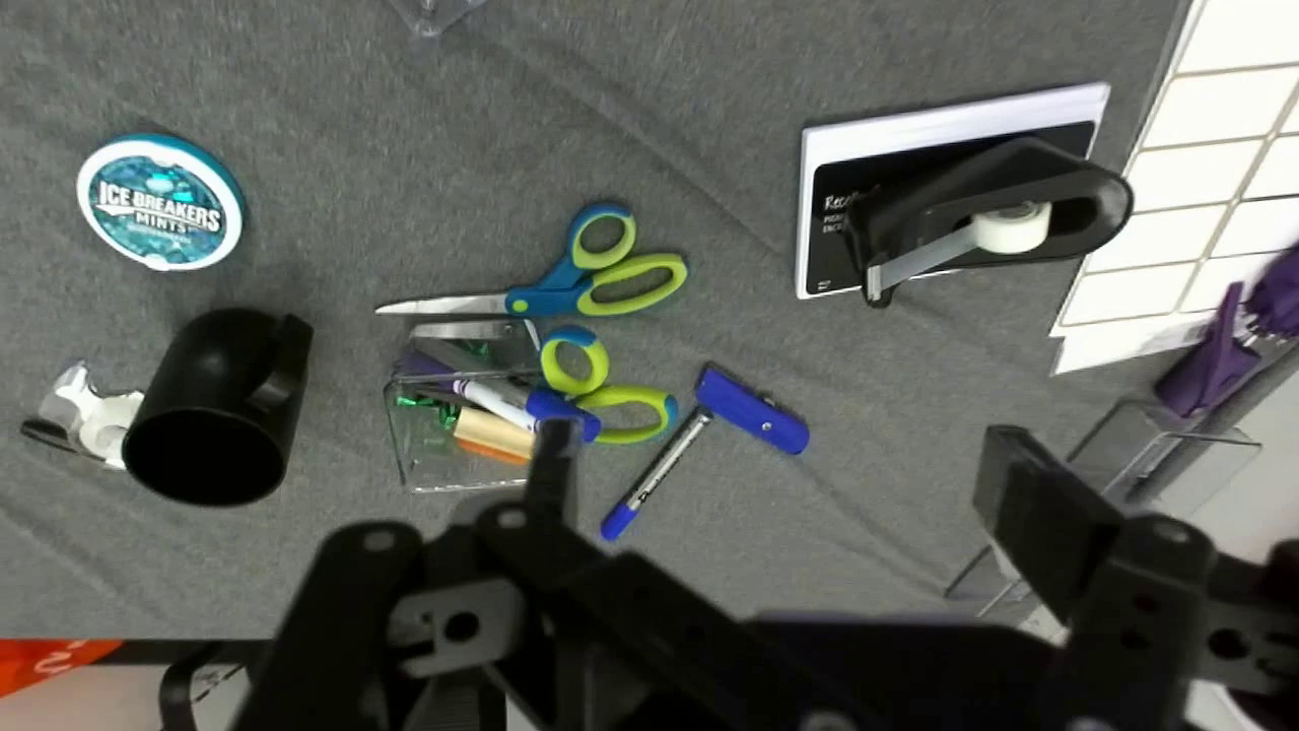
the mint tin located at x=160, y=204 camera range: 41.6 cm
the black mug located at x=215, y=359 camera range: 43.4 cm
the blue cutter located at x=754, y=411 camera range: 59.7 cm
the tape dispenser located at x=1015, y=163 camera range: 44.4 cm
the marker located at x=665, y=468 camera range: 62.8 cm
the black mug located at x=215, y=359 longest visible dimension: 12.3 cm
